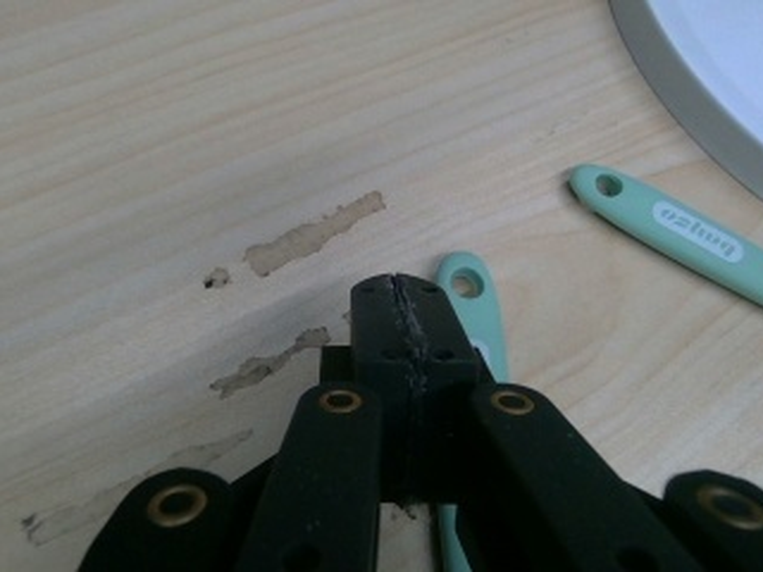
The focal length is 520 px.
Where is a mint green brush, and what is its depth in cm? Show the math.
Position in the image: (704, 246)
Endpoints: (704, 274), (729, 229)
Apparent span = sqrt((729 - 704)^2 + (274 - 229)^2) = 51 px
True span: about 1.4 cm
Distance = focal length * true span / apparent span = 520 * 1.4 / 51 = 14.3 cm
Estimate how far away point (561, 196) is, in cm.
14.0
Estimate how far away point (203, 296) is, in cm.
12.3
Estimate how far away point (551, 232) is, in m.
0.136
